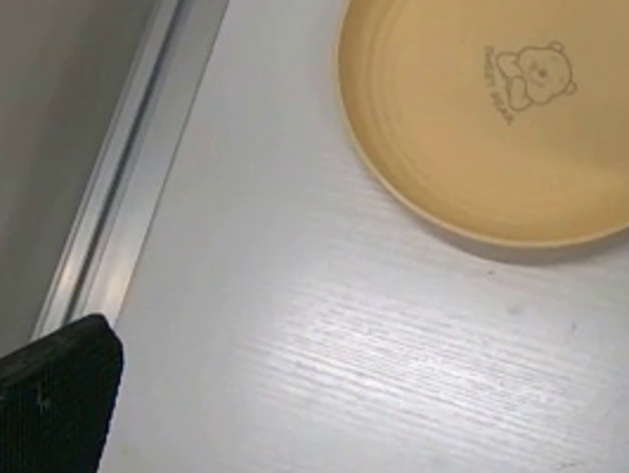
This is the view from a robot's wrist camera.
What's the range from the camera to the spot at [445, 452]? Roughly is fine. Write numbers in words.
forty-three centimetres

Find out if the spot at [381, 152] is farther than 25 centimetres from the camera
yes

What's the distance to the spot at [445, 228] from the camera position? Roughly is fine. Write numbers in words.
forty-six centimetres

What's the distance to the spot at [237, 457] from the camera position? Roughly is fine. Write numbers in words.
forty-five centimetres

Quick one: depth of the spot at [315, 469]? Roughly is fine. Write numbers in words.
forty-four centimetres

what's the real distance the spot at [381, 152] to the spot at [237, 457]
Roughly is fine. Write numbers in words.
sixteen centimetres

